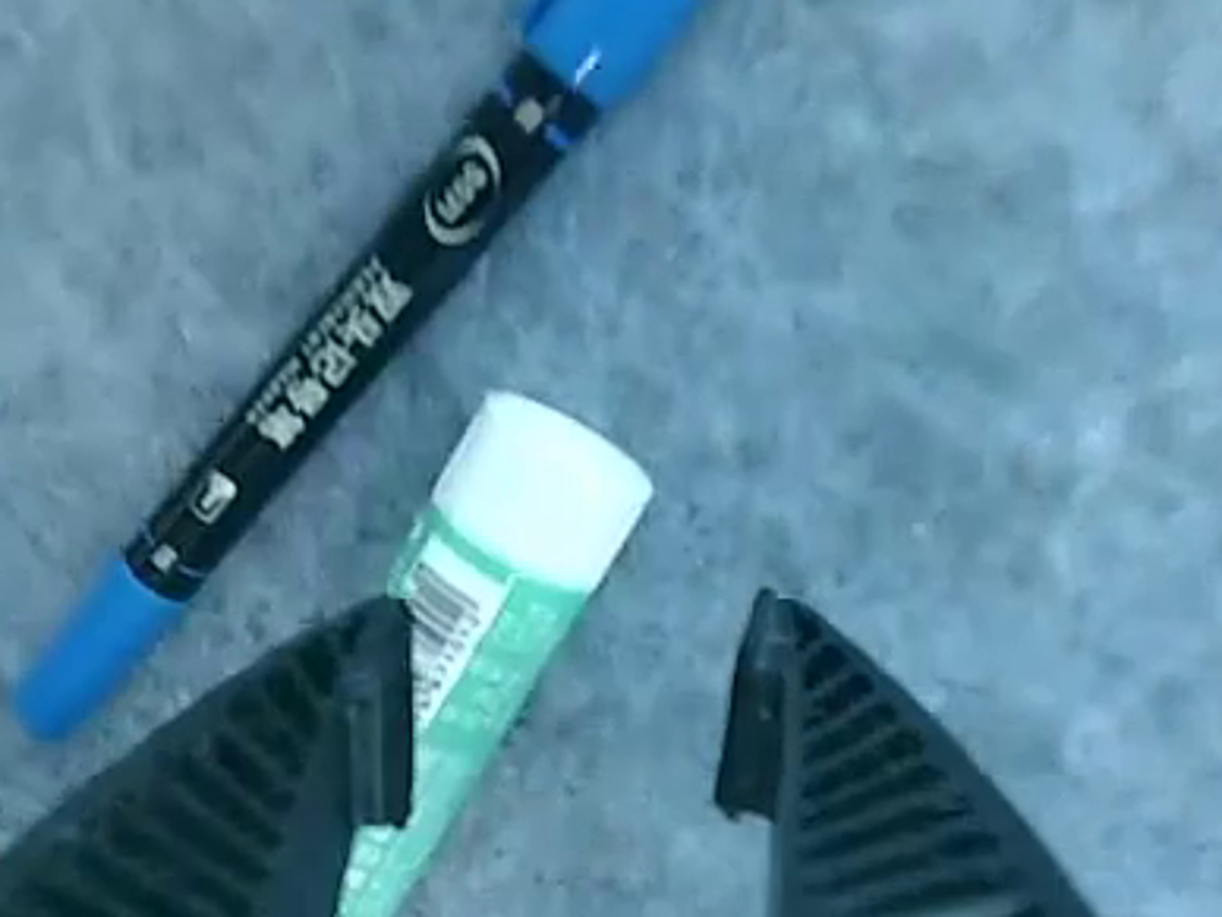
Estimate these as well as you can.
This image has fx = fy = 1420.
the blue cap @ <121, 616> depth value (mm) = 170
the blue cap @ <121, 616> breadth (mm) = 10
